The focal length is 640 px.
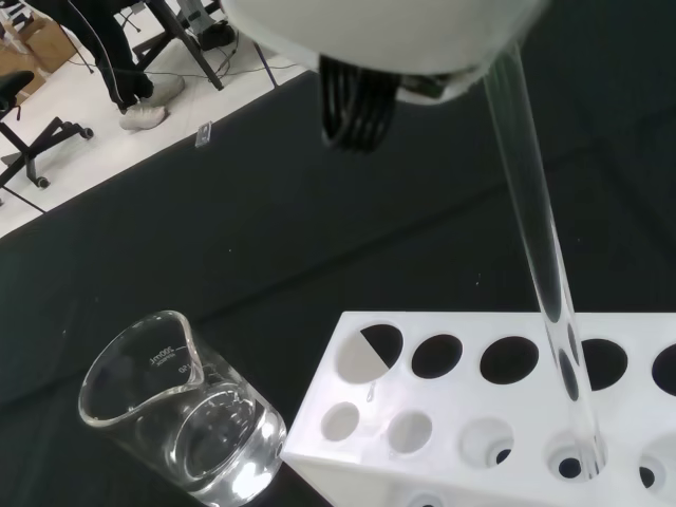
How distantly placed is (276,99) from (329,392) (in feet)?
1.70

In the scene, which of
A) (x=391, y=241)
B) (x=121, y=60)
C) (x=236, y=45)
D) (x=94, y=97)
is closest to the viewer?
(x=391, y=241)

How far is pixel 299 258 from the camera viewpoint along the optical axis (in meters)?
0.49

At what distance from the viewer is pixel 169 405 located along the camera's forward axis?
0.31 m

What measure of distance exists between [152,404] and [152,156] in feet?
1.77

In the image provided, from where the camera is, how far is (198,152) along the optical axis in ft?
2.38

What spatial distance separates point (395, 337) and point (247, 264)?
265 millimetres

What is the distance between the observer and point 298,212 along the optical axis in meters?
0.54

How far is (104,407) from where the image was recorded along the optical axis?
333 millimetres

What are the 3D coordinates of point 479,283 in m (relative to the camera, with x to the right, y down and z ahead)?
(0.082, 0.017, 0.385)

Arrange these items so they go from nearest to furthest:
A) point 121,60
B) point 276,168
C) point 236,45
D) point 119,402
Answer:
point 119,402, point 276,168, point 121,60, point 236,45

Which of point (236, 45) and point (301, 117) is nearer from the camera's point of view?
point (301, 117)

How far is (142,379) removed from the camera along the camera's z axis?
0.36m

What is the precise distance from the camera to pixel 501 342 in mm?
242

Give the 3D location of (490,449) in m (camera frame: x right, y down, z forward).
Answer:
(0.052, 0.067, 0.224)

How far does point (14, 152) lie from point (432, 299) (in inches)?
154.07

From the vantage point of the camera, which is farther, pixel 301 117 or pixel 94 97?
pixel 94 97

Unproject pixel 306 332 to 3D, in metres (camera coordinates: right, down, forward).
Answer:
(-0.023, 0.052, 0.430)

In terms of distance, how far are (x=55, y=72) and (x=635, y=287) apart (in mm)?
5573

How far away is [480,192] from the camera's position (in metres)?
0.44

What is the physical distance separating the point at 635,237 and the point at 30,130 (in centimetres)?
445.1

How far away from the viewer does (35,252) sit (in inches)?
29.77
